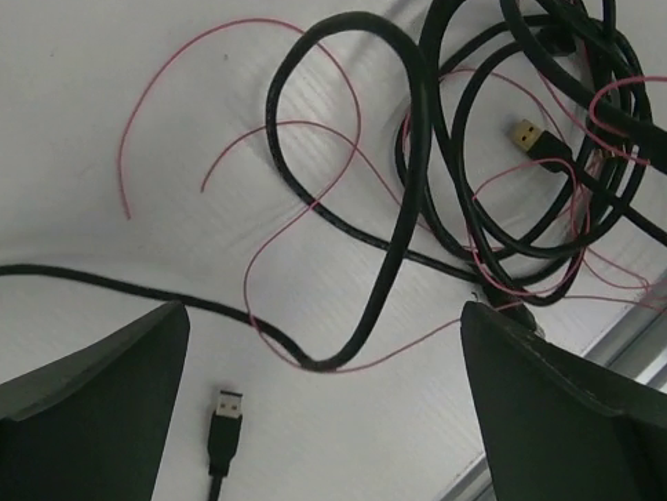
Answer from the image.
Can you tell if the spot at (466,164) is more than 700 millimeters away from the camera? no
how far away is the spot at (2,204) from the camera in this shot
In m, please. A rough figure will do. 0.24 meters
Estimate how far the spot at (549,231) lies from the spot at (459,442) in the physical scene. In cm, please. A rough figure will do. 13 centimeters
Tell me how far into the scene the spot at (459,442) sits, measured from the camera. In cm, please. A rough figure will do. 31 centimeters
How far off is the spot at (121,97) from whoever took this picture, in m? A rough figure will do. 0.24 meters
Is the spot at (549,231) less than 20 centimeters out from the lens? no
